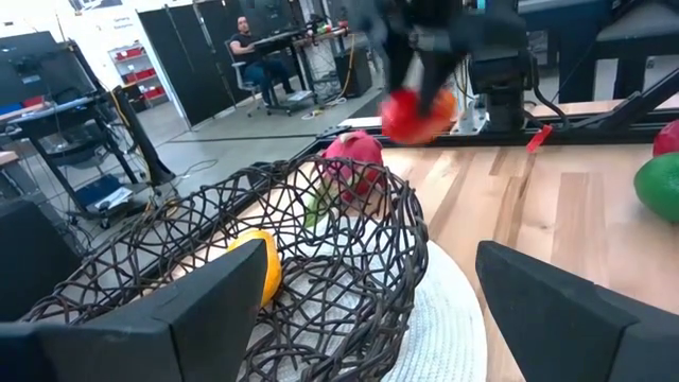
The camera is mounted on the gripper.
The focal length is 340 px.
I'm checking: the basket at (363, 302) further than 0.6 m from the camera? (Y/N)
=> N.
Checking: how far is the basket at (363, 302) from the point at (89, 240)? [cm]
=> 343.6
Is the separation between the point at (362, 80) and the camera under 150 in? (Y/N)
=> N.
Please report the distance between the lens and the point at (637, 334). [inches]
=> 2.2
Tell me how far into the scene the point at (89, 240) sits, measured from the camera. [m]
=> 2.949
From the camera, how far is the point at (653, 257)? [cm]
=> 30.3
